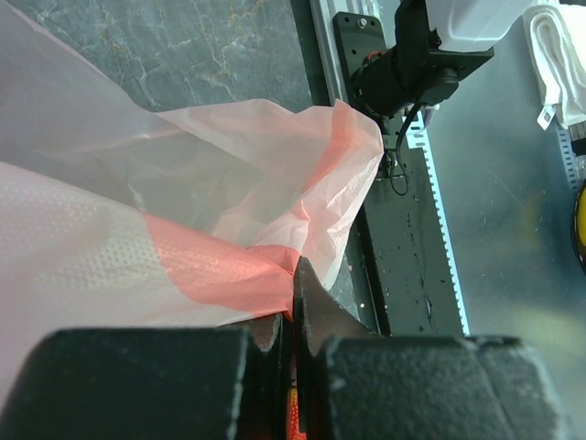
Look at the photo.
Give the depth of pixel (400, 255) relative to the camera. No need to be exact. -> 42 centimetres
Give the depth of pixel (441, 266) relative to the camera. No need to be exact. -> 45 centimetres
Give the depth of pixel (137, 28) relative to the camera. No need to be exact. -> 31 centimetres
